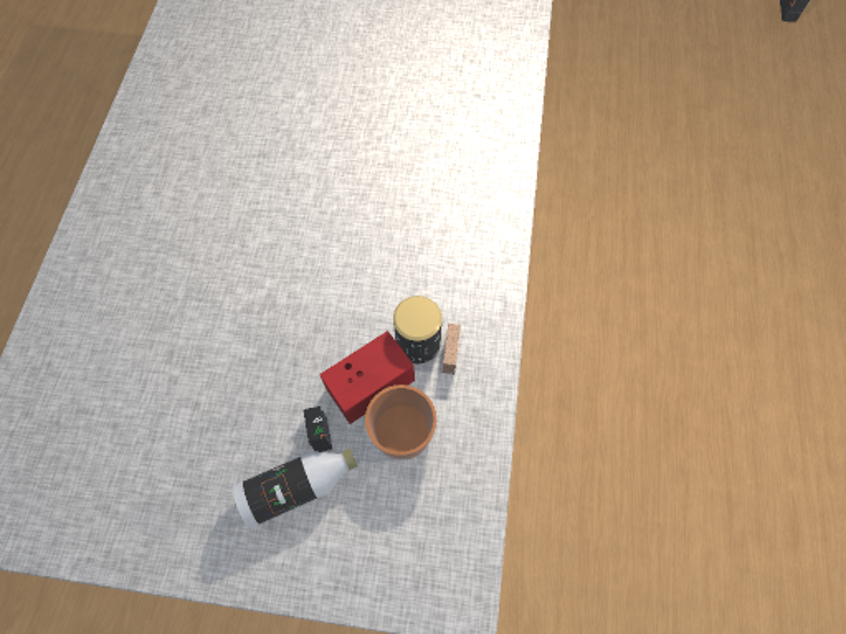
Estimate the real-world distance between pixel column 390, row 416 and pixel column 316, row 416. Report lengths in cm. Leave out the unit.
13
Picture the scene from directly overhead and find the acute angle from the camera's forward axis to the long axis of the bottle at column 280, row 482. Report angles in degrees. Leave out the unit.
66
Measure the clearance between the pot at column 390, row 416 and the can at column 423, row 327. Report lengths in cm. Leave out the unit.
6
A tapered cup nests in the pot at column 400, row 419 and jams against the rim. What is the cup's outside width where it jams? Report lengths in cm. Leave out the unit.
10
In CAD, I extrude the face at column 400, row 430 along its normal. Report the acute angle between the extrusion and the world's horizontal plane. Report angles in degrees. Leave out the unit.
90
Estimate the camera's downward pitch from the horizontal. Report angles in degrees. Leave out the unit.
66
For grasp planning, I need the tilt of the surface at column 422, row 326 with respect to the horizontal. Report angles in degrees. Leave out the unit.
1
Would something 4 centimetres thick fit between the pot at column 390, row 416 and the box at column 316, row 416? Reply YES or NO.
YES.
